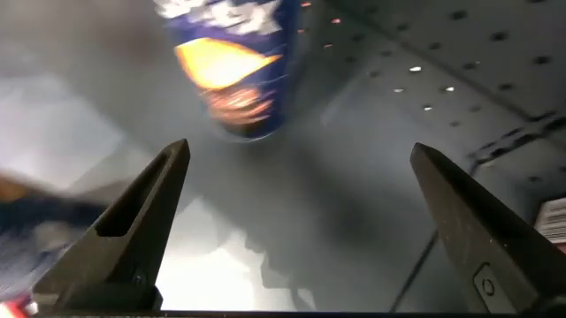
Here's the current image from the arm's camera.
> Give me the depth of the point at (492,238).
It's 7.4 centimetres away.
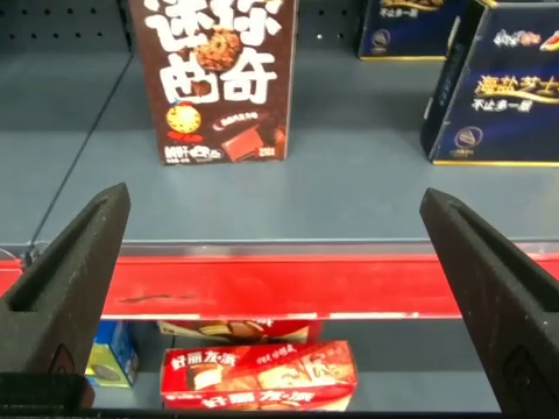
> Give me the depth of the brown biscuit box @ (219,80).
It's 23.4 centimetres away.
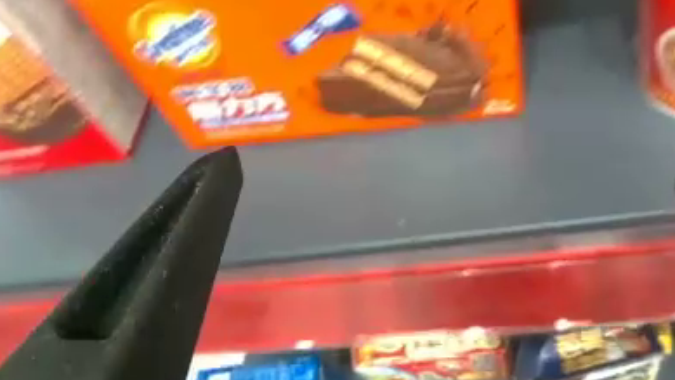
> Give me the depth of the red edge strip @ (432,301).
It's 23.1 centimetres away.
